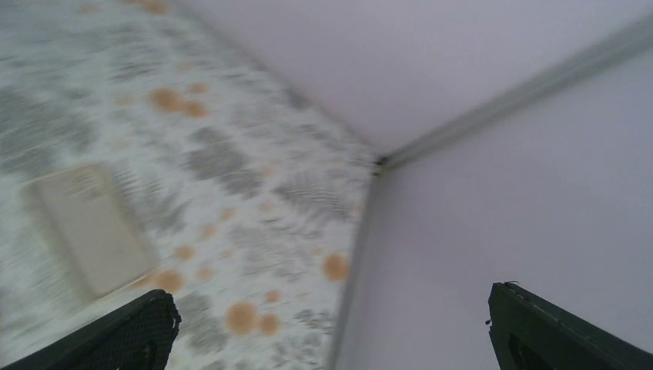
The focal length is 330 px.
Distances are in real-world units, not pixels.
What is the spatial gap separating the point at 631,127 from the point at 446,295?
28.2 cm

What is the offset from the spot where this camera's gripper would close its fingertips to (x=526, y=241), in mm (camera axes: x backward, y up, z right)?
(-291, -29, 231)

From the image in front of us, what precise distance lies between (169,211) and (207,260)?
82 millimetres

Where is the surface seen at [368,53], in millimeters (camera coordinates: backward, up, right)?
(-512, 209, 63)

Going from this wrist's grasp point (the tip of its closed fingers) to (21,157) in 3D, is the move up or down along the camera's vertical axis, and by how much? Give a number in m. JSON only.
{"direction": "up", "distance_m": 0.067}

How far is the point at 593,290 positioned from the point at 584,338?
328 millimetres

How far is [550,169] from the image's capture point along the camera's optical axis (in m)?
0.406

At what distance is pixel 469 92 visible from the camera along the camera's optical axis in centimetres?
52.1

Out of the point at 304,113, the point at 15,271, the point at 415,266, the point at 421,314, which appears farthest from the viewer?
the point at 304,113

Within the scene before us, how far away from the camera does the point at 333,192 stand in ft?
1.948

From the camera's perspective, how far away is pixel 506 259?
1.297 ft

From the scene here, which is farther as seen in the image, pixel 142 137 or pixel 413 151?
pixel 413 151

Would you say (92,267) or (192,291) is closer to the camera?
(92,267)

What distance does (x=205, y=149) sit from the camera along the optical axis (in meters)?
0.484

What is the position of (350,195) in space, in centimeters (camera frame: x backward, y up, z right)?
(-61.5, -1.4, 4.2)

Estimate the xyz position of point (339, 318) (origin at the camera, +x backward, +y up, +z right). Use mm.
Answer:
(-526, -208, 19)

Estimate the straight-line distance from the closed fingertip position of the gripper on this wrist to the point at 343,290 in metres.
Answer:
0.469

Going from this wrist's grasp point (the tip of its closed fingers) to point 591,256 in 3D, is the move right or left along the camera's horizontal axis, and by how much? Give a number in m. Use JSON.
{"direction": "right", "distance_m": 0.260}

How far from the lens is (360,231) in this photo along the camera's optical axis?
602 millimetres

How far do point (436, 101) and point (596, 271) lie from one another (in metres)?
0.337

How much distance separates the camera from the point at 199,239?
1.449 feet

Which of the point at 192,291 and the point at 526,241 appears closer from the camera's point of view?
the point at 526,241

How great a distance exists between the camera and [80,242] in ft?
1.208

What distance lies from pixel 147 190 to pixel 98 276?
113 millimetres

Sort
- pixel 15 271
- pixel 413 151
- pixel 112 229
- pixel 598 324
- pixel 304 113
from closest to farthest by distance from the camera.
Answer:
pixel 598 324
pixel 15 271
pixel 112 229
pixel 304 113
pixel 413 151

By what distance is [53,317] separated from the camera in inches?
13.29

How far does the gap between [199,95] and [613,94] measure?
548mm
